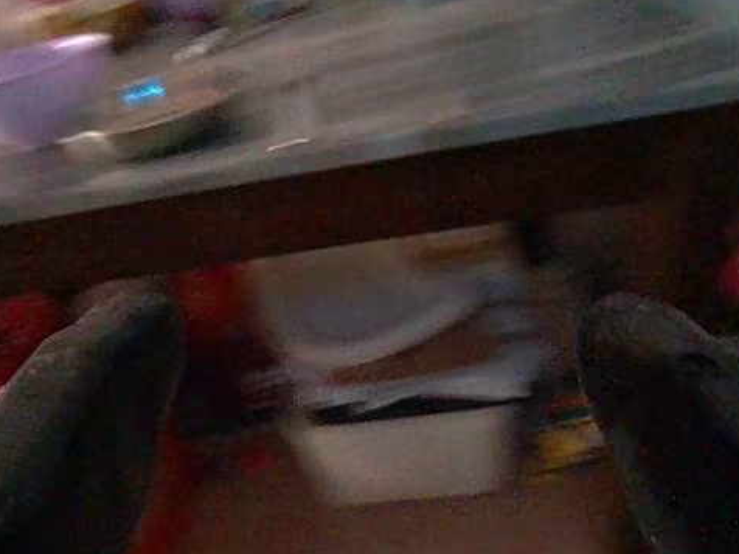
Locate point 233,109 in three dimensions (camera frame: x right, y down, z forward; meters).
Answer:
(-0.108, -0.133, 0.500)

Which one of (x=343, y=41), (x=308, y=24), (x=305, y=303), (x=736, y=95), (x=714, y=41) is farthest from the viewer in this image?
(x=305, y=303)

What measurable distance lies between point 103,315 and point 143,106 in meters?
0.477

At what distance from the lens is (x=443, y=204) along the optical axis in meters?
0.435

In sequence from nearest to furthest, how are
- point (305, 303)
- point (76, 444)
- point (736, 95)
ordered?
point (76, 444)
point (736, 95)
point (305, 303)

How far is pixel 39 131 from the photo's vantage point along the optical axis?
0.491 metres

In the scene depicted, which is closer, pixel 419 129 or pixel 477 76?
pixel 419 129

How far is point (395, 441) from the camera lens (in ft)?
2.904

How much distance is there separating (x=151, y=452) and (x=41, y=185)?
0.424m

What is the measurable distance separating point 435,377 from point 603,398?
77.8 centimetres

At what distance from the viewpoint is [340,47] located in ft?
2.014

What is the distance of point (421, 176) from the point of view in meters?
0.419

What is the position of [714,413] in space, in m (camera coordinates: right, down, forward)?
(0.037, 0.015, 0.069)

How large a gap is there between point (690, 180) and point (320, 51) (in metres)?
0.356

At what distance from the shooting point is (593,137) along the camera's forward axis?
401mm

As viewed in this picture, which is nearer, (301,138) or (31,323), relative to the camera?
(301,138)

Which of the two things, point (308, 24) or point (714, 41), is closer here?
point (714, 41)

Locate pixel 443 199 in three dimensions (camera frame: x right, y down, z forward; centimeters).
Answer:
(5.0, -5.2, 43.3)

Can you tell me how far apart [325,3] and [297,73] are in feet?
0.992

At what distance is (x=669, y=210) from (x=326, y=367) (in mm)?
544

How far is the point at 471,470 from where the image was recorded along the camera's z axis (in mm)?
927

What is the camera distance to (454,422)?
2.825ft

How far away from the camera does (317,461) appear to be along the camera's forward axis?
36.22 inches
